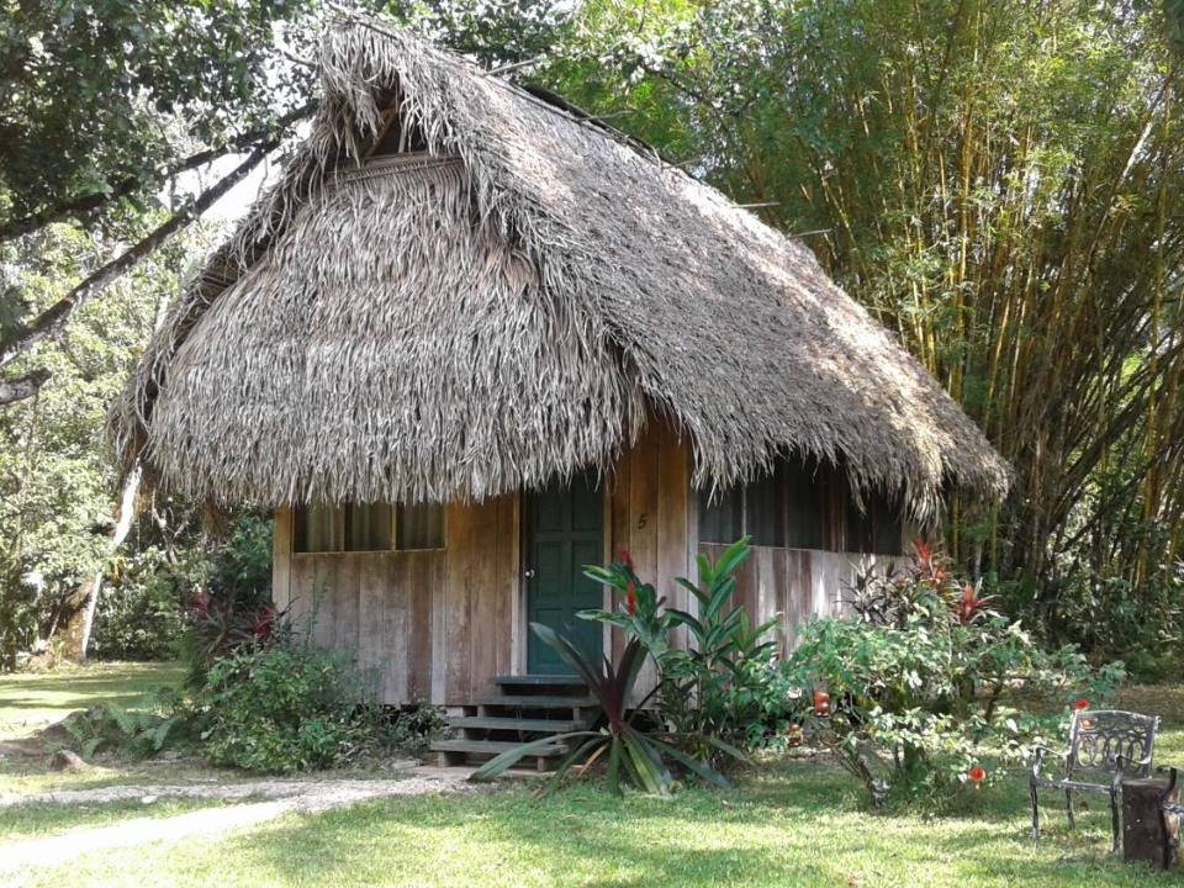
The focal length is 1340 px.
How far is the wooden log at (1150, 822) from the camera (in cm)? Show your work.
Edges: (1154, 776), (1155, 868)
Real size ≈ 37.2 cm
Apparent size = √((1155 − 1154)² + (868 − 776)²) = 92 px
Distance = focal length × real size ÷ apparent size = 1340 × 37.2 ÷ 92 = 541.8 cm
